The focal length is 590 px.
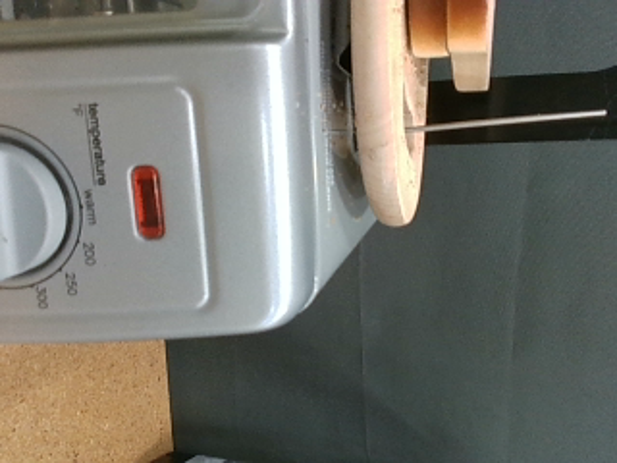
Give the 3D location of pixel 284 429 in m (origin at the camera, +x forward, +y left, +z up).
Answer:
(0.561, 0.032, -0.189)

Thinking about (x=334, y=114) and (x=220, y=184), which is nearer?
(x=220, y=184)

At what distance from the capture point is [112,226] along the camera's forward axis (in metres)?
0.154

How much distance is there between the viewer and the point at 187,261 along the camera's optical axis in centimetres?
15.6

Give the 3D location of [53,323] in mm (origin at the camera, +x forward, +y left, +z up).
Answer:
(160, 71, -25)

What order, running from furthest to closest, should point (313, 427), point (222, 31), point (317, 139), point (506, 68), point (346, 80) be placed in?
point (313, 427) → point (506, 68) → point (346, 80) → point (317, 139) → point (222, 31)

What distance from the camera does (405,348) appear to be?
0.501 m

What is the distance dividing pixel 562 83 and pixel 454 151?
7.81 inches

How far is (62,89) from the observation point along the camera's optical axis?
0.482 ft

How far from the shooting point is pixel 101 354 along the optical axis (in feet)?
1.559

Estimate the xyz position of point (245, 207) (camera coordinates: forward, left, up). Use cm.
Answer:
(15.2, 1.9, 0.6)

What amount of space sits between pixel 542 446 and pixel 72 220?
459mm

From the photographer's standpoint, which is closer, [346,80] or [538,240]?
[346,80]

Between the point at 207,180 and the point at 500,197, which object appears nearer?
the point at 207,180

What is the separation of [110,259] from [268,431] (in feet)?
1.476

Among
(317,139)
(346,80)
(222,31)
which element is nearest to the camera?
(222,31)

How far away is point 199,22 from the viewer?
0.146m

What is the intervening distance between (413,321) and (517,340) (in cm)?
8.2

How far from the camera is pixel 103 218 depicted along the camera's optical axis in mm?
153

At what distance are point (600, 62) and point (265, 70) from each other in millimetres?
353

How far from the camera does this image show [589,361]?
0.455 metres

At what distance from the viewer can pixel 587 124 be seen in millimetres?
246

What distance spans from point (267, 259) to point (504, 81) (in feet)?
0.512
